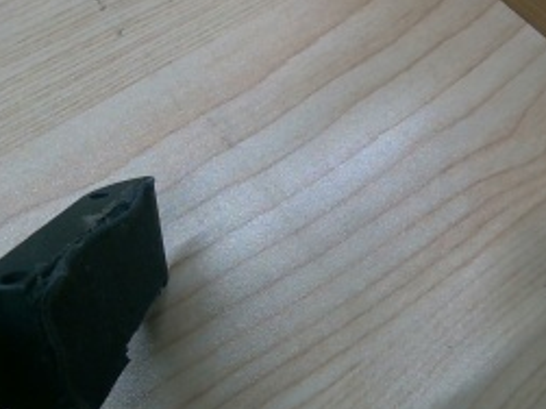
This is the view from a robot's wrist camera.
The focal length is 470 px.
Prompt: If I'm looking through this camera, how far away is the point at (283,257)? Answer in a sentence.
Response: The point at (283,257) has a depth from the camera of 10.0 cm.

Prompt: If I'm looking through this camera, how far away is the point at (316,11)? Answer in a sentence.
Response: The point at (316,11) has a depth from the camera of 12.7 cm.

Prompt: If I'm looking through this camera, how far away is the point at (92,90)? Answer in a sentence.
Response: The point at (92,90) has a depth from the camera of 12.4 cm.

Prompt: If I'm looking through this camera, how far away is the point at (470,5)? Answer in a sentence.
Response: The point at (470,5) has a depth from the camera of 12.3 cm.

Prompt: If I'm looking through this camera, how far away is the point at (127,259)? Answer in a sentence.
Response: The point at (127,259) has a depth from the camera of 7.9 cm.

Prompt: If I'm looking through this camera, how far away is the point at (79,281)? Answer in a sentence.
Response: The point at (79,281) has a depth from the camera of 6.8 cm.

